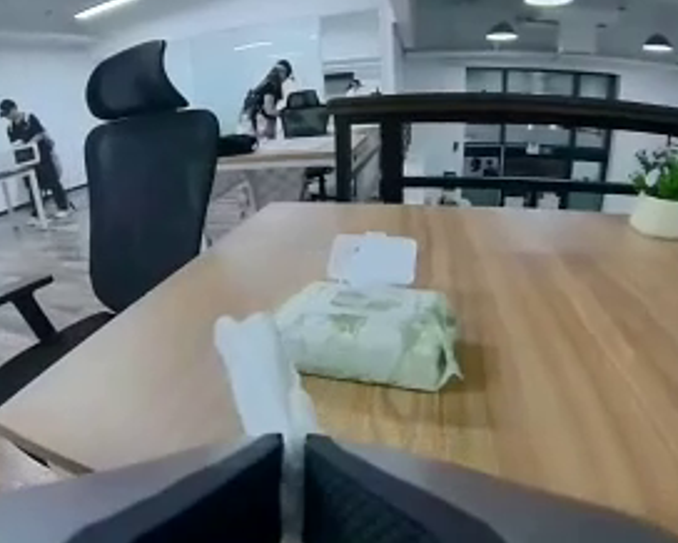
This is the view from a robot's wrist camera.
Operator: Give the pixel coordinates of the pack. If it isn't there, say 'None'.
Robot: (370,332)
